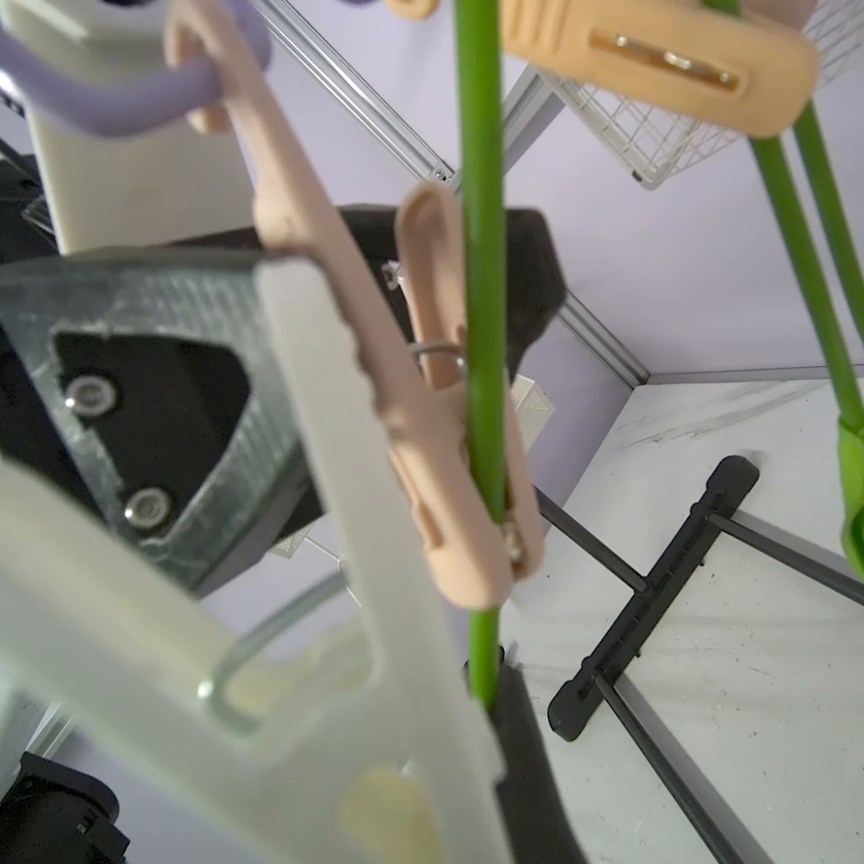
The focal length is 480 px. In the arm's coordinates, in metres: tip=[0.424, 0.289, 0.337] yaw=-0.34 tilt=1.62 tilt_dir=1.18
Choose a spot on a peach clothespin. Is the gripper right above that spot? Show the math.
Peach clothespin: pixel (657, 60)
Where the gripper would land: below the picture
Offset right in the picture ≈ 0.095 m
Offset up in the picture ≈ 0.026 m
Picture right, in the arm's axes = (cos(yaw), sin(yaw)) = (cos(-0.34), sin(-0.34)) = (0.943, -0.333)
Picture up, in the arm's axes = (-sin(yaw), cos(yaw)) = (0.333, 0.943)
Move = offset right × picture right + offset up × picture up = 0.095 × (0.943, -0.333) + 0.026 × (0.333, 0.943) = (0.098, -0.007) m
New position = tip + move = (0.424, 0.289) + (0.098, -0.007) = (0.522, 0.282) m
Length of the move = √(0.098² + (-0.007)²) = 0.098 m
Lined up (within 0.02 m)? 0.098 ≥ 0.02, so no
